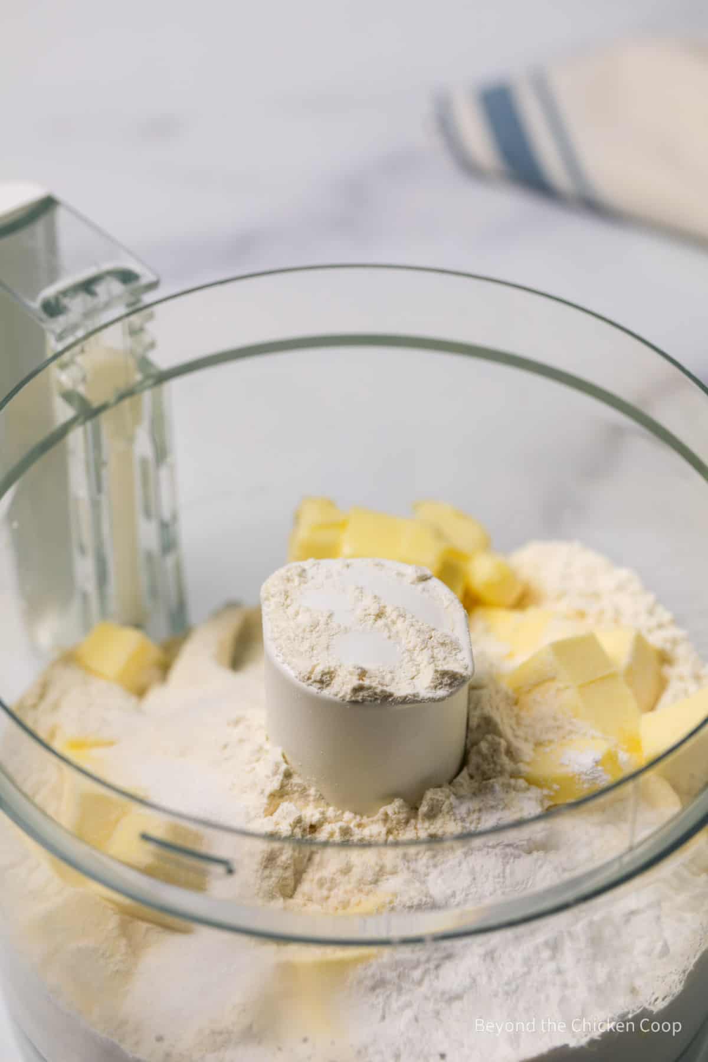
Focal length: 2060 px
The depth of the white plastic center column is 47.9 centimeters.
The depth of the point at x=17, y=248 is 58.0 centimeters.
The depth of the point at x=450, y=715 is 48.6 centimeters.
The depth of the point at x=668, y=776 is 44.9 centimeters.
